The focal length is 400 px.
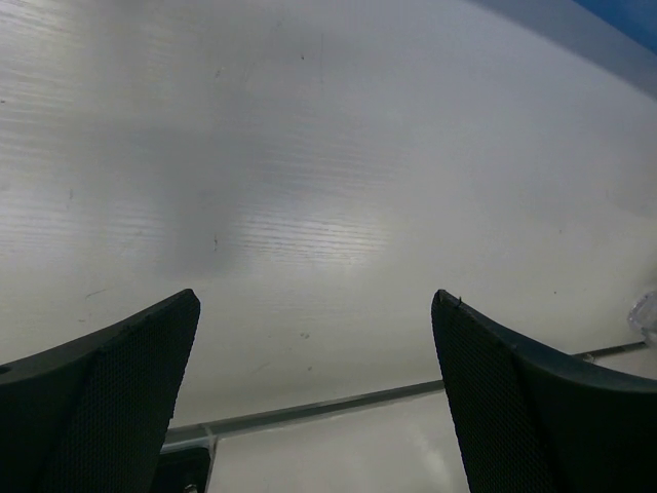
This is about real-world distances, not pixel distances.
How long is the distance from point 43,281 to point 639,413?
0.27 m

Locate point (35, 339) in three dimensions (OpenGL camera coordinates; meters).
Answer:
(-0.177, -0.054, -0.241)

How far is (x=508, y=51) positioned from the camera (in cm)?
29.9

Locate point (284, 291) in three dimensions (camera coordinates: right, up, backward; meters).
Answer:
(-0.033, -0.031, -0.309)

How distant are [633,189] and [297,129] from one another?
1.424 ft

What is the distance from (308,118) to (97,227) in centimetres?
14.1

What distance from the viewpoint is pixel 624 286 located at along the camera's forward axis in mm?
578

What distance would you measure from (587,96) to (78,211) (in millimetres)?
414

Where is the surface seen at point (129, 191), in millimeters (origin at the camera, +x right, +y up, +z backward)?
(-113, 33, -227)

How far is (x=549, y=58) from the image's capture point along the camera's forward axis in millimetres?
320

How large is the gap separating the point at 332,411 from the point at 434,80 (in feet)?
1.01

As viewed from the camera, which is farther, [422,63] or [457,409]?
[422,63]

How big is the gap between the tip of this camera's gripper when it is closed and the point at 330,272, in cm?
17.1

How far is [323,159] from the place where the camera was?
10.72 inches

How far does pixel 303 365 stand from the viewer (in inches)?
13.98

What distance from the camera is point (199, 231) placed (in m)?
0.26

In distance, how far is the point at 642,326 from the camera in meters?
0.64

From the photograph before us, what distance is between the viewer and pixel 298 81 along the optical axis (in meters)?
0.24

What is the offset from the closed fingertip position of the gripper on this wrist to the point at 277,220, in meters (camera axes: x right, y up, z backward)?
(-0.029, 0.037, -0.128)

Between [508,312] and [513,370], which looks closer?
[513,370]

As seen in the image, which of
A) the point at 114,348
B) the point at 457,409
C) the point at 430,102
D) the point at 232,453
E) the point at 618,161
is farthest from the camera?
the point at 618,161

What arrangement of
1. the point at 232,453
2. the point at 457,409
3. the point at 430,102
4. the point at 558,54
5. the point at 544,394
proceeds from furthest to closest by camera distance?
the point at 232,453
the point at 558,54
the point at 430,102
the point at 457,409
the point at 544,394

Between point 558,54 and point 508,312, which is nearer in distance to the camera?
point 558,54

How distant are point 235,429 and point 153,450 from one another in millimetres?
260

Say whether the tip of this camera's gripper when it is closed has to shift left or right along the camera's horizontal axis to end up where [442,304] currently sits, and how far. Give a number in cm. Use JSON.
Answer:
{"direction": "right", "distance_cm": 4.4}

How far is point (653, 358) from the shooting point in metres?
0.74

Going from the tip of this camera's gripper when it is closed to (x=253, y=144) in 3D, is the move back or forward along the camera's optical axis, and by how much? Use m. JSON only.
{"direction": "forward", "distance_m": 0.097}
